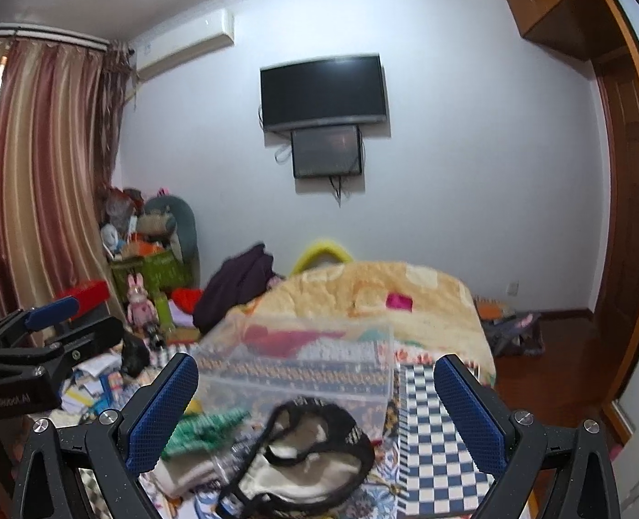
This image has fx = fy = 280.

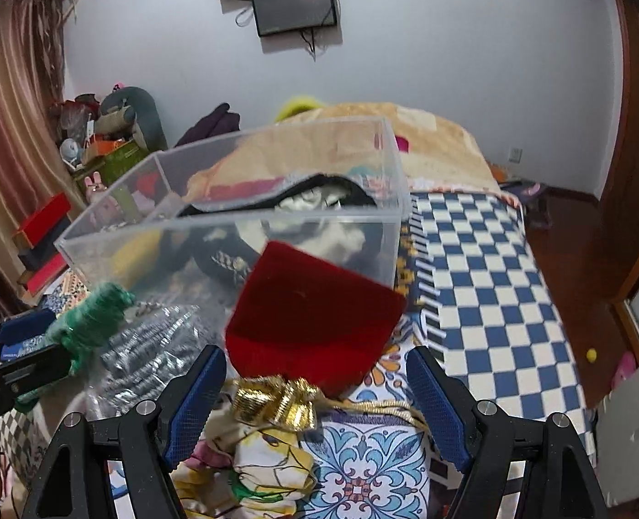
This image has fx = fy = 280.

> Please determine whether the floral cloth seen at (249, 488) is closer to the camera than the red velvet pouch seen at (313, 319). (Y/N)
Y
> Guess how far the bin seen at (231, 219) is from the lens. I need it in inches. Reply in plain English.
Looking through the camera, the bin seen at (231, 219) is about 4.7 inches away.
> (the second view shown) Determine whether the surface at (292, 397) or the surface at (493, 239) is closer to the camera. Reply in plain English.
In the comparison between the surface at (292, 397) and the surface at (493, 239), the closer to the camera is the surface at (292, 397).
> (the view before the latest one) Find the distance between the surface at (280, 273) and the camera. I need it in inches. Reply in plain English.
The surface at (280, 273) sits 72.9 inches from the camera.
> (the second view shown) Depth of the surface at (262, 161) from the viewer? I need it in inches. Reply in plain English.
Seen from the camera, the surface at (262, 161) lies at a depth of 10.3 inches.
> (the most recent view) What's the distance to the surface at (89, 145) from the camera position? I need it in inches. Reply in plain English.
The camera sees the surface at (89, 145) at a depth of 46.0 inches.
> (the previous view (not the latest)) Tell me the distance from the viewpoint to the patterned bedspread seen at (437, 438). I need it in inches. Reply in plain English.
The distance from the camera to the patterned bedspread seen at (437, 438) is 9.8 inches.
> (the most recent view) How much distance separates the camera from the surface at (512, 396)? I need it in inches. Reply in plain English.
The distance between the lens and the surface at (512, 396) is 4.2 inches.
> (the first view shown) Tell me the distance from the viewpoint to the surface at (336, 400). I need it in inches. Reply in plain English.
The estimated depth of the surface at (336, 400) from the camera is 9.9 inches.
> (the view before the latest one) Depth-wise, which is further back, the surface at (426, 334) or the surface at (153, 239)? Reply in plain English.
Of the pair the surface at (426, 334) and the surface at (153, 239), the one farther out is the surface at (153, 239).
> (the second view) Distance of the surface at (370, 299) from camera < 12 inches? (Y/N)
Y
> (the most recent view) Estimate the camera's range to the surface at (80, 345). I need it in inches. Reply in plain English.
Relative to the camera, the surface at (80, 345) sits at a depth of 4.2 inches.
